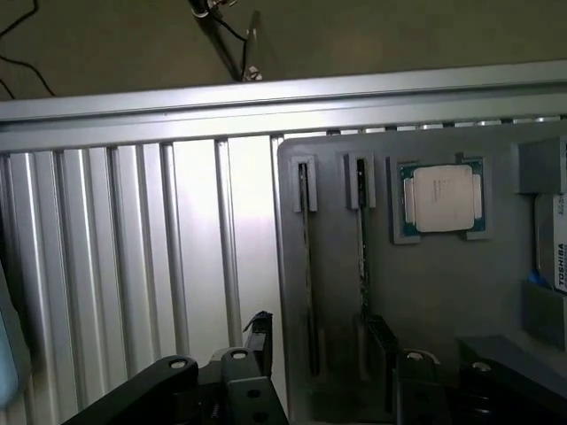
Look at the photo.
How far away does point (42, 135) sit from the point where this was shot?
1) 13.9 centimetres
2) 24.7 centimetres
2)
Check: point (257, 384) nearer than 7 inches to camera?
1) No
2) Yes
2)
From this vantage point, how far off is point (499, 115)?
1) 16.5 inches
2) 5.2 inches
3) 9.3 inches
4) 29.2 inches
3)
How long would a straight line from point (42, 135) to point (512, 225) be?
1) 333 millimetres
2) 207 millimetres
1)
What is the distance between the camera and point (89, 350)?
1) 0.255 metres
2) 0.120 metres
1)
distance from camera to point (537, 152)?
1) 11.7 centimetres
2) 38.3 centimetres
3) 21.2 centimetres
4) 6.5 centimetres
3)
